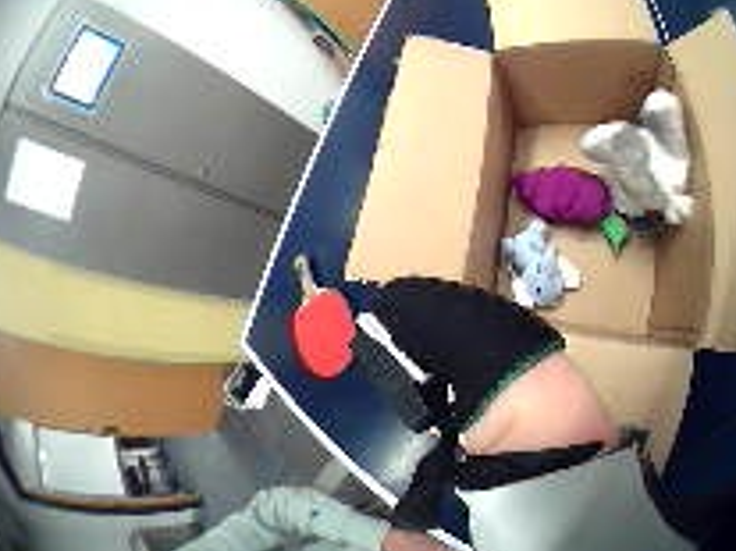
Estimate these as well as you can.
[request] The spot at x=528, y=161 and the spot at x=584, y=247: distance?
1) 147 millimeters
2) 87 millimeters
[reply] 1) 147 millimeters
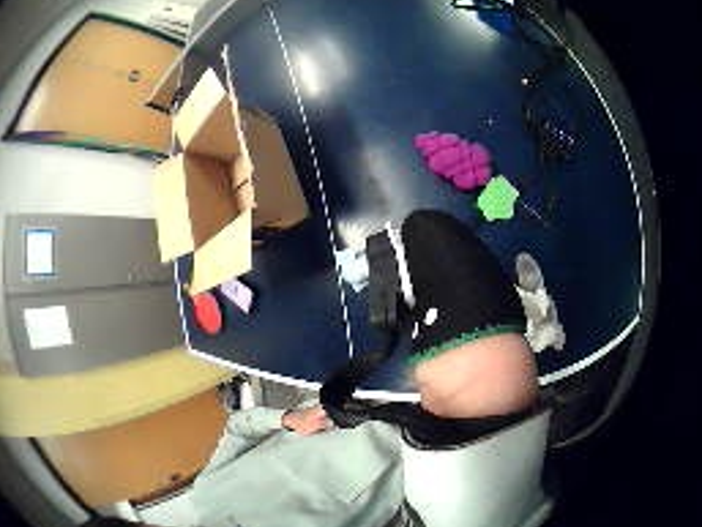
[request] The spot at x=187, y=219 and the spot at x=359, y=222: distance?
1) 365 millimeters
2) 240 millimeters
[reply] 1) 365 millimeters
